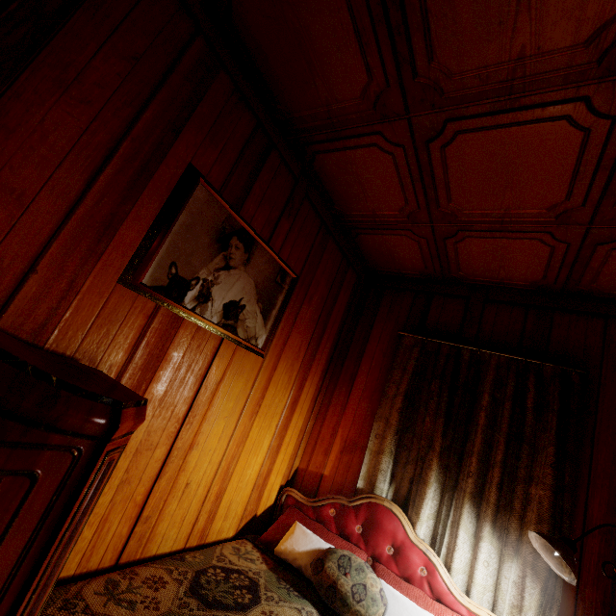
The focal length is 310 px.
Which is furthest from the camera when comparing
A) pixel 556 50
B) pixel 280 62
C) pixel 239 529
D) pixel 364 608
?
pixel 239 529

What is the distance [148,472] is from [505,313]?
8.81 ft

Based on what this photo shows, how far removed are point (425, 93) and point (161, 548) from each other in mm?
2631

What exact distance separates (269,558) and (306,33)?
288 centimetres

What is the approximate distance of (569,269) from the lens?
207cm

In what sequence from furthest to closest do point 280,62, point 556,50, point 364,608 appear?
point 364,608, point 280,62, point 556,50

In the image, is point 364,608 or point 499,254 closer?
point 364,608

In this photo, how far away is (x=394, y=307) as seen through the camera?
9.69 feet

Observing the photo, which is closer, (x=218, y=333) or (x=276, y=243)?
(x=218, y=333)

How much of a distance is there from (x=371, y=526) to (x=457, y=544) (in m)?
0.54

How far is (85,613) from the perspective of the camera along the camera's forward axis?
1118 millimetres

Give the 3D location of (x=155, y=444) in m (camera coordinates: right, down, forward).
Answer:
(-0.76, 0.68, 1.53)

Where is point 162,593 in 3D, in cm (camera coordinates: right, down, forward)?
(-64, 126, 136)

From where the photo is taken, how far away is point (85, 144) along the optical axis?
3.62ft

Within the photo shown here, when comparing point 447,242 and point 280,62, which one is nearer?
point 280,62

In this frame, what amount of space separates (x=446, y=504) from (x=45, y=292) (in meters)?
2.54

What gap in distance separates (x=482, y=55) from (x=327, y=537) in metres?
2.76

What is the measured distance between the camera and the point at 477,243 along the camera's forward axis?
216 cm

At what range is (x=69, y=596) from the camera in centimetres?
117

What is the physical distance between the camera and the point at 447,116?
56.8 inches

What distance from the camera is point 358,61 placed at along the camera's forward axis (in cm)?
136

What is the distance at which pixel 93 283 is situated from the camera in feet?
3.93

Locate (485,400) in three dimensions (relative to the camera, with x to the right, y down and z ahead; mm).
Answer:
(1268, 663, 2199)
